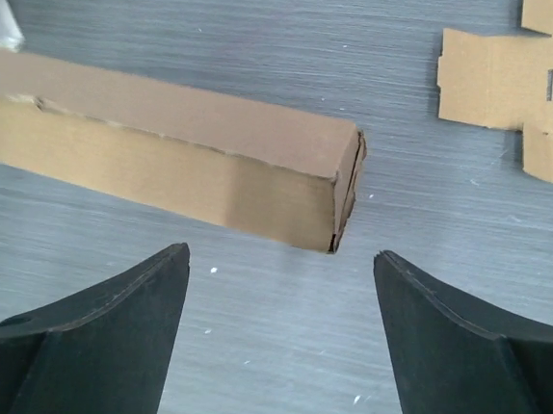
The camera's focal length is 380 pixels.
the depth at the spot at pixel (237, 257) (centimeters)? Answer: about 37.8 cm
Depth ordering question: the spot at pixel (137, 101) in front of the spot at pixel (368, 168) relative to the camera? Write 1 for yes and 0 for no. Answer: 1
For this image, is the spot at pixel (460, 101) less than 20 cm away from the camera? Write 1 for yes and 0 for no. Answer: 0
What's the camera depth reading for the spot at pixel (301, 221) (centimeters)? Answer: about 18.2 cm
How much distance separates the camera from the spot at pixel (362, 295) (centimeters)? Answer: about 35.6 cm
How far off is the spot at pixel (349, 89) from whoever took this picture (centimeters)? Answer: about 37.0 cm
